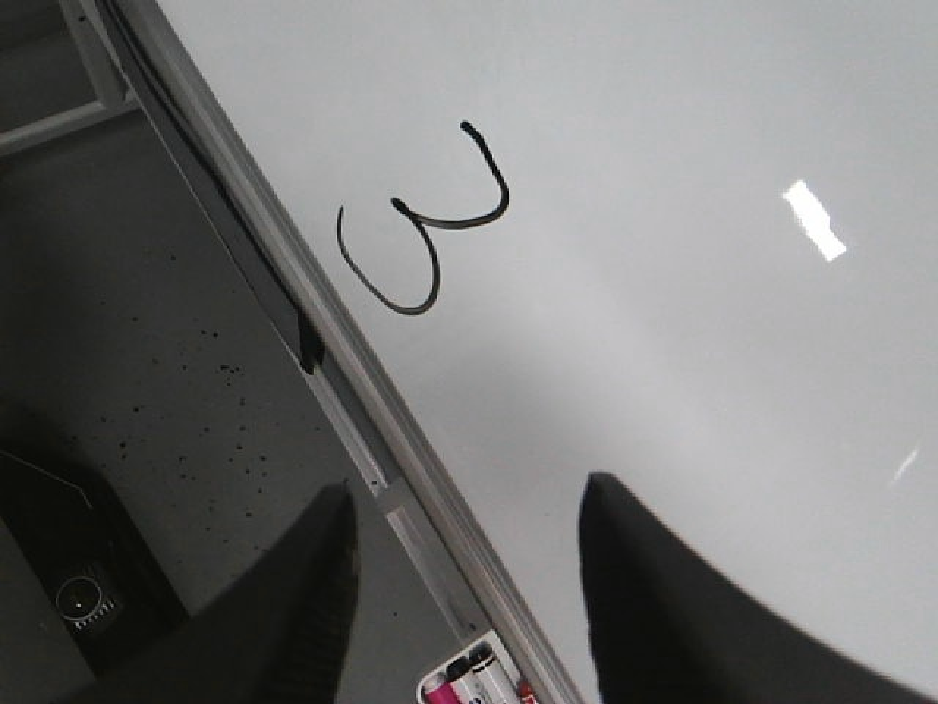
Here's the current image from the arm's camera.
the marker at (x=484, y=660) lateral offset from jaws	0.9 centimetres right
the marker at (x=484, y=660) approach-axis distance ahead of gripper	24.3 centimetres
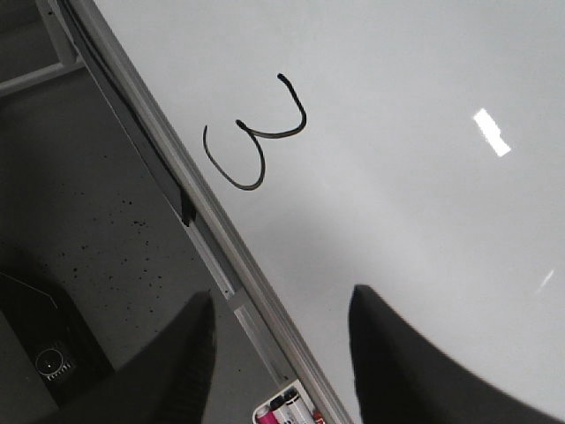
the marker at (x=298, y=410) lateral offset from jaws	1.6 centimetres right
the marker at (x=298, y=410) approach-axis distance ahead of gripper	23.8 centimetres
